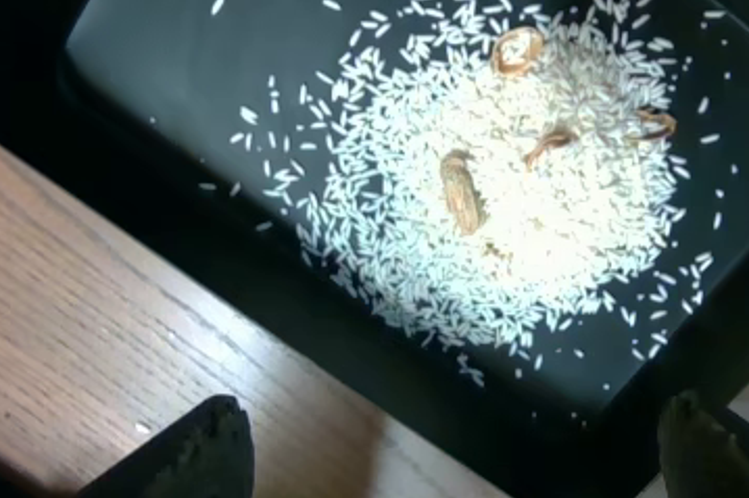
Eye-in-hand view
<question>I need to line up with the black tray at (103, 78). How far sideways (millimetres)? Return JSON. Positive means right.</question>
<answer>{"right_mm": -127}</answer>
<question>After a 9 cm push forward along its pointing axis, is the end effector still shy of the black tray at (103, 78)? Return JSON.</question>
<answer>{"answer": true}</answer>
